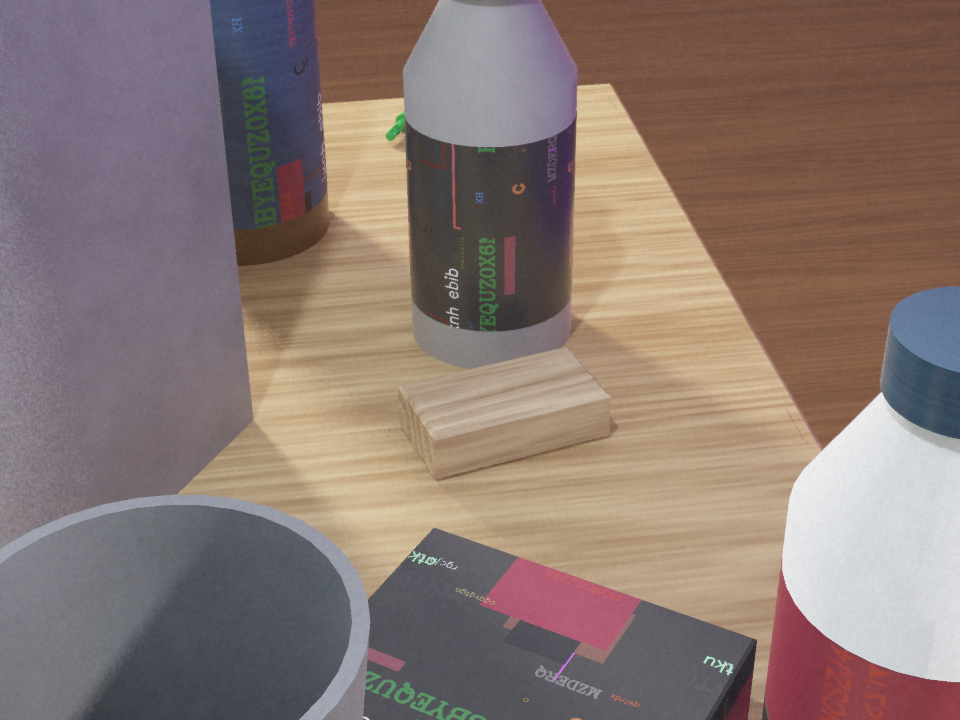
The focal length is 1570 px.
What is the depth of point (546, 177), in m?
0.482
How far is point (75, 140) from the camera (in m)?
0.379
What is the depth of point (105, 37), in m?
0.380
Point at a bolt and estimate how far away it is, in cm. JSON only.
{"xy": [396, 127], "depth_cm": 66.2}
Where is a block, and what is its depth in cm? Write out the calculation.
Position in the image: (503, 412)
Endpoints: (407, 435), (601, 386)
Size in pixels = sqrt((601 - 407)^2 + (435 - 386)^2) = 200 px
Real size: about 6.1 cm
Depth = focal length * real size / size in pixels = 1570 * 6.1 / 200 = 47.9 cm
